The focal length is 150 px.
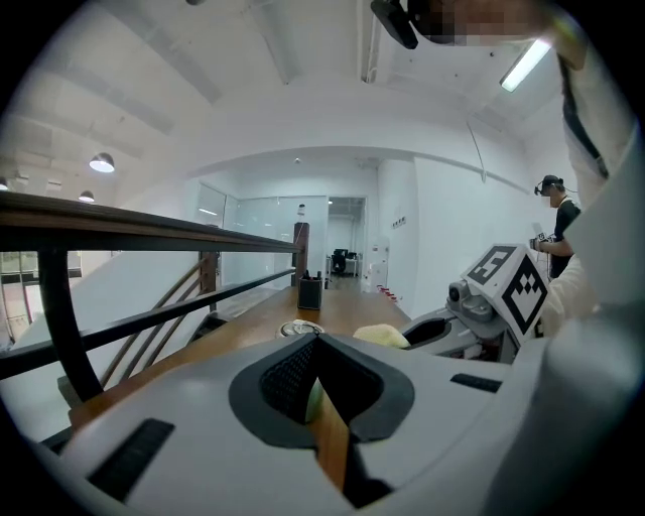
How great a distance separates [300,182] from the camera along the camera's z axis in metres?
3.78

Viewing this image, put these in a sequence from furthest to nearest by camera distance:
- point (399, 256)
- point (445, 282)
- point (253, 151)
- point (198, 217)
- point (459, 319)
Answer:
point (198, 217)
point (399, 256)
point (253, 151)
point (445, 282)
point (459, 319)

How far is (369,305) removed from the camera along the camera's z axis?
0.68 metres

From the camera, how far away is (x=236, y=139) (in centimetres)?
175.5

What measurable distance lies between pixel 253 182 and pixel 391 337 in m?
4.87

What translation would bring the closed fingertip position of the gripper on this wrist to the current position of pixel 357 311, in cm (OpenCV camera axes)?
(13.9, 16.7, 49.5)

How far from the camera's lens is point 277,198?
390.4 centimetres

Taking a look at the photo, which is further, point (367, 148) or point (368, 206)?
point (368, 206)

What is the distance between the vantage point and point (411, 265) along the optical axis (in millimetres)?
1721

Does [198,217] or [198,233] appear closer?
[198,233]

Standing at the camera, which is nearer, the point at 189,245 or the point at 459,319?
the point at 459,319

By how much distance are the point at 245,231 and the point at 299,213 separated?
312.9 centimetres

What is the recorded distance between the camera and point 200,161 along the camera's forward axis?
186.8cm

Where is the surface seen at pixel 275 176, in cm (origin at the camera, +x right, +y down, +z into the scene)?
(-128.7, -228.8, 384.6)

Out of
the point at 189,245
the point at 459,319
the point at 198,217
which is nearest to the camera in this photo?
the point at 459,319

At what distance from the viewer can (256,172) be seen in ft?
12.79

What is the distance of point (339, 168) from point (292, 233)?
83.31 inches

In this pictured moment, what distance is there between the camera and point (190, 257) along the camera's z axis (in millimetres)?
1839

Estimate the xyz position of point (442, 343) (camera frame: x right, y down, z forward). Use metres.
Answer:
(0.115, 0.080, 0.111)

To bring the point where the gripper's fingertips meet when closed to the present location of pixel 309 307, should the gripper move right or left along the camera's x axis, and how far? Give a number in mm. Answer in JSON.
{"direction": "left", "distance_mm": 57}

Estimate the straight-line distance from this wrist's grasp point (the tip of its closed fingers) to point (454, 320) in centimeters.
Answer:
14.5

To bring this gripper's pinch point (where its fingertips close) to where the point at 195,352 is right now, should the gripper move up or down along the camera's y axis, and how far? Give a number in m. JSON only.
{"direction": "down", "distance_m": 0.158}

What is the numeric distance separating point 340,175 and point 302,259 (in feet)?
9.79

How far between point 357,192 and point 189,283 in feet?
13.08

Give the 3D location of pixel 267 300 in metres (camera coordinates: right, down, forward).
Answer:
(-0.251, 0.195, 0.669)

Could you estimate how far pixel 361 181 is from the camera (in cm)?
364.9

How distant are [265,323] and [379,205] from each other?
12.647 ft
